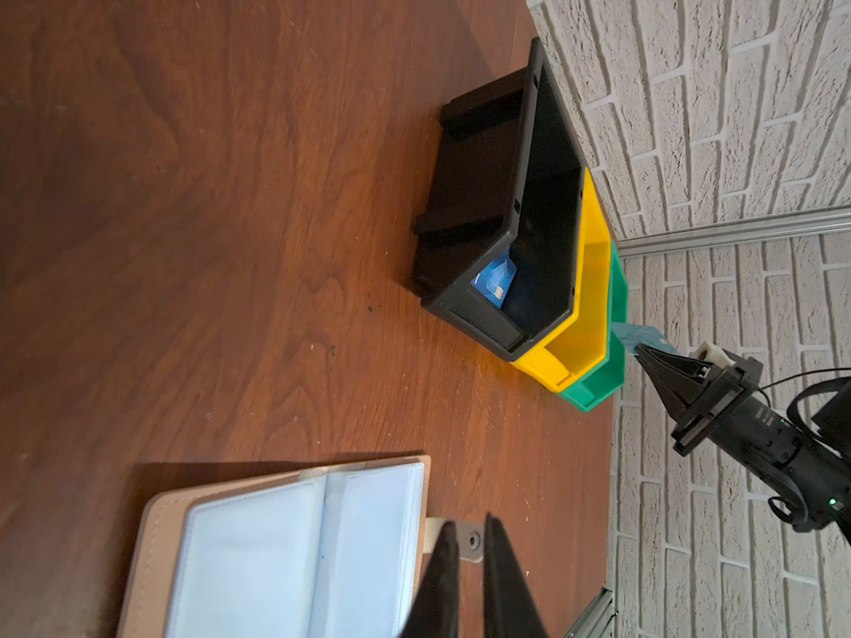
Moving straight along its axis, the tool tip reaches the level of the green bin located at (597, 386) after 0.340 metres.
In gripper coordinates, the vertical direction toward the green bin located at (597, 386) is down.
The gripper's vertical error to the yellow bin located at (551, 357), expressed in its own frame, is 0.099 metres down.
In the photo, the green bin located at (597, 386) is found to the right of the gripper.
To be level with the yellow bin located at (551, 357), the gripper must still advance 0.242 metres.
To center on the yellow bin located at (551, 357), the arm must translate right.
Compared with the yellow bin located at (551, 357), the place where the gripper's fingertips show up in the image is lower.
